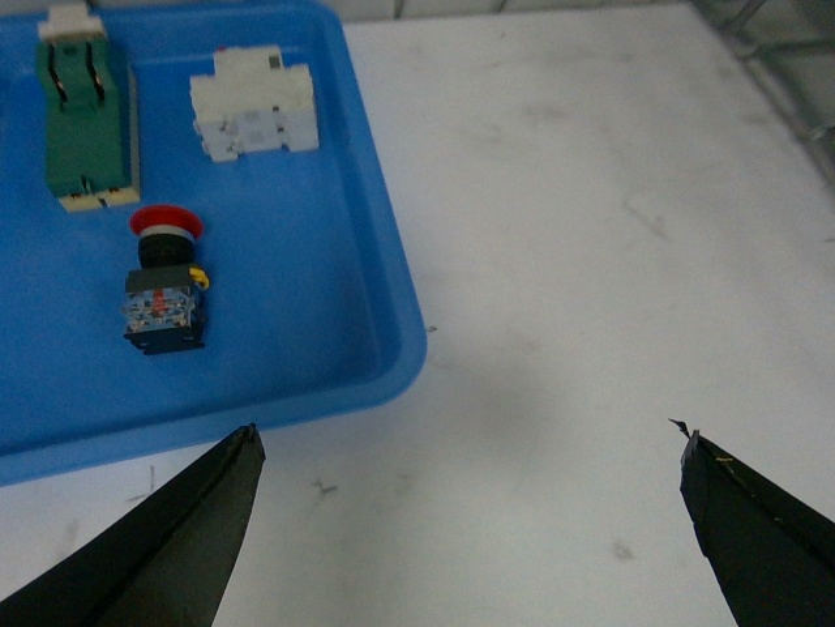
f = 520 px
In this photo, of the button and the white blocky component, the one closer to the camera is the button.
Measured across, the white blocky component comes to 0.075m.
